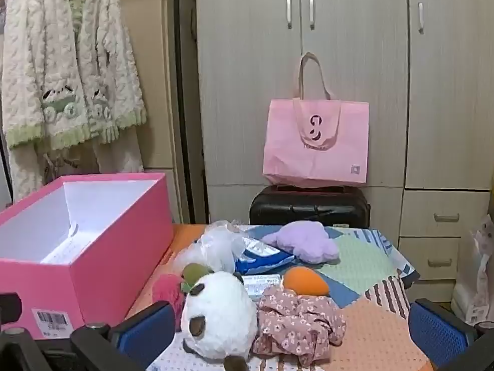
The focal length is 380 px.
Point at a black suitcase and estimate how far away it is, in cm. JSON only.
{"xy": [309, 206], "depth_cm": 108.9}
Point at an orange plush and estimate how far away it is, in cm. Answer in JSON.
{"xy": [305, 281], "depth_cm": 41.2}
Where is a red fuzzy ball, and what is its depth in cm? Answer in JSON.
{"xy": [166, 289], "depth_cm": 36.5}
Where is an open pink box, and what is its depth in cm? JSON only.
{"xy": [106, 269], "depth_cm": 35.4}
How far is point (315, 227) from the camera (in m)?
0.545
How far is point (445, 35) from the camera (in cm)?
104.2
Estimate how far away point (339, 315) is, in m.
0.371
